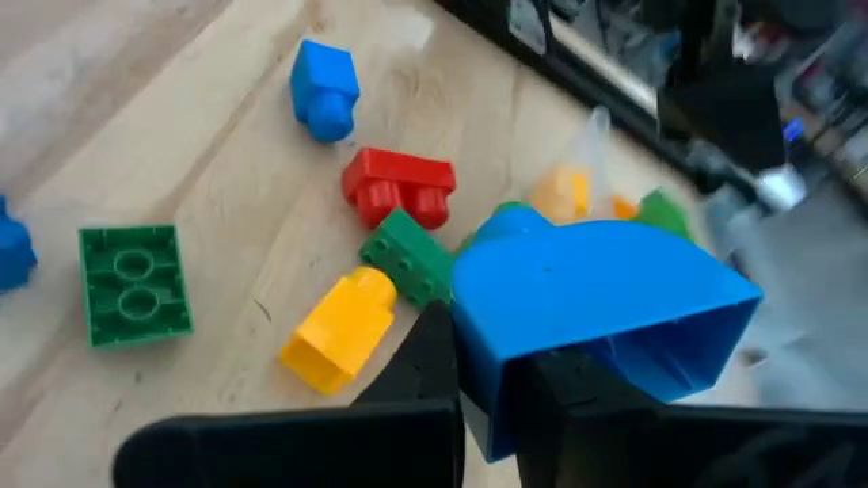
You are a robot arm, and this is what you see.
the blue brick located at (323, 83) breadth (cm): 4
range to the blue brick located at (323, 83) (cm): 25
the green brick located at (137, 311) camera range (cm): 16
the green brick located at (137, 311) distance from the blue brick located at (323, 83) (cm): 16
